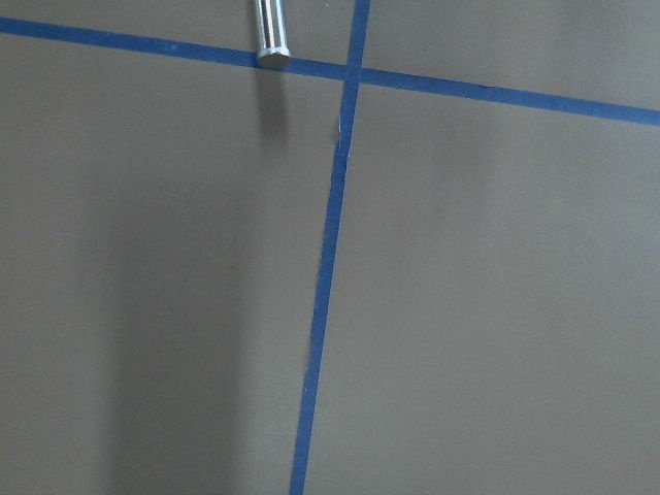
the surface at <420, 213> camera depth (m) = 0.324
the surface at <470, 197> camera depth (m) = 0.325
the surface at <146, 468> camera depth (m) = 0.327
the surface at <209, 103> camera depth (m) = 0.316
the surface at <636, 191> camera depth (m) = 0.328
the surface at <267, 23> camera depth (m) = 0.258
